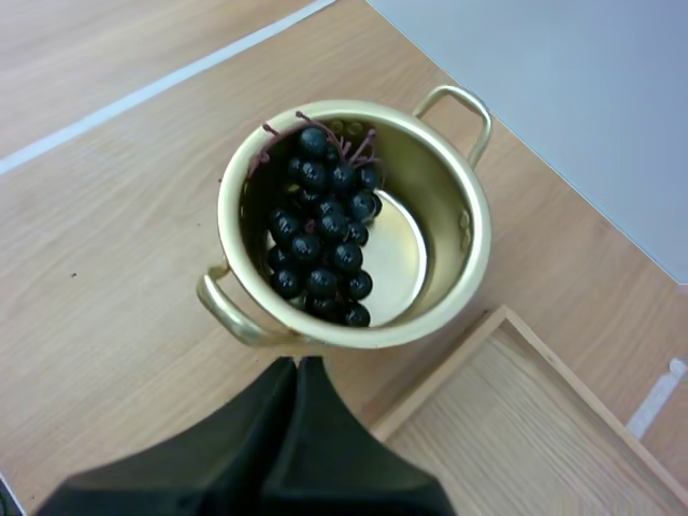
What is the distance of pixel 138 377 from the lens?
261 millimetres

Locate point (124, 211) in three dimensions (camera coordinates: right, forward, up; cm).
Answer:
(-16.2, 30.1, 3.7)

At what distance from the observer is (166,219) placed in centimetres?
30.3

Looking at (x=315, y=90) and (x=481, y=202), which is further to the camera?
(x=315, y=90)

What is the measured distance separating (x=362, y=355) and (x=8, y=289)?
0.778 ft

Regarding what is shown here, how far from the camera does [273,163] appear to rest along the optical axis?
0.863 feet

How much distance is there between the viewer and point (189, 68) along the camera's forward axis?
358 mm

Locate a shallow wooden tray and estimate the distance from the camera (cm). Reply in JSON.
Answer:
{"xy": [559, 431], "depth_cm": 27.8}

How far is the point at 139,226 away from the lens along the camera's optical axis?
0.978ft

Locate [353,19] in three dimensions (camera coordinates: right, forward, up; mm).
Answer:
(6, 408, 239)

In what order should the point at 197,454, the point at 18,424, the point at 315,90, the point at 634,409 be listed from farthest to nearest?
the point at 315,90, the point at 634,409, the point at 18,424, the point at 197,454

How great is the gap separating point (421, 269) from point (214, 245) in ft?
0.499

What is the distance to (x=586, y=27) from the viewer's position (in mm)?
451

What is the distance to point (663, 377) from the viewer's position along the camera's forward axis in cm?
31.2

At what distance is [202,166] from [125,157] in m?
0.058

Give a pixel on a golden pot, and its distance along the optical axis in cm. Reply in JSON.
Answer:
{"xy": [457, 282], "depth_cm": 24.3}

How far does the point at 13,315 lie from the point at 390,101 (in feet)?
1.082

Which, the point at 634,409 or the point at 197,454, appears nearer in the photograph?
the point at 197,454

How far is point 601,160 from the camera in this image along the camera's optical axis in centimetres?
38.1
